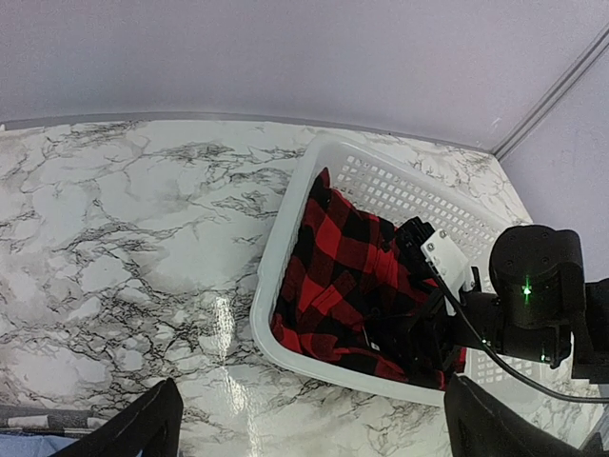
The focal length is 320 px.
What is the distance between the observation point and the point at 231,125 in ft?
1.526

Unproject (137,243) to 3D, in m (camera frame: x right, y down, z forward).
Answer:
(-0.194, 0.009, 0.325)

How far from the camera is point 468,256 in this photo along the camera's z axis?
17.50 inches

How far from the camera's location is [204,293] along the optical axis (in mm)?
324

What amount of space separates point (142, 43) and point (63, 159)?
7.44 inches

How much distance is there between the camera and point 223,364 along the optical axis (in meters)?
0.294

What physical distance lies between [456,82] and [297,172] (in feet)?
1.430

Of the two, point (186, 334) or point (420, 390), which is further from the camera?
point (186, 334)

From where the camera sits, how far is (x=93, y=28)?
0.289 meters

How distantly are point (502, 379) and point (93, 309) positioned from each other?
503 millimetres

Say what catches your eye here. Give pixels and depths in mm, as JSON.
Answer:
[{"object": "basket", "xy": [328, 367], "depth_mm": 222}]

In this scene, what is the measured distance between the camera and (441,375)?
297 millimetres

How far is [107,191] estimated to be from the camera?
0.340m

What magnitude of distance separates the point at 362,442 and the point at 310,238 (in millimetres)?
227

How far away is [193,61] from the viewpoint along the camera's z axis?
1.273 ft

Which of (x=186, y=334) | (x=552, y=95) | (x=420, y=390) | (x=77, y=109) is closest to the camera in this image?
(x=420, y=390)

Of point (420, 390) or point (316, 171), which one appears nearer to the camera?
point (420, 390)

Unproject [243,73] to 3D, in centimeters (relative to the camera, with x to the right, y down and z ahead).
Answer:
(-10.1, -24.1, 43.2)
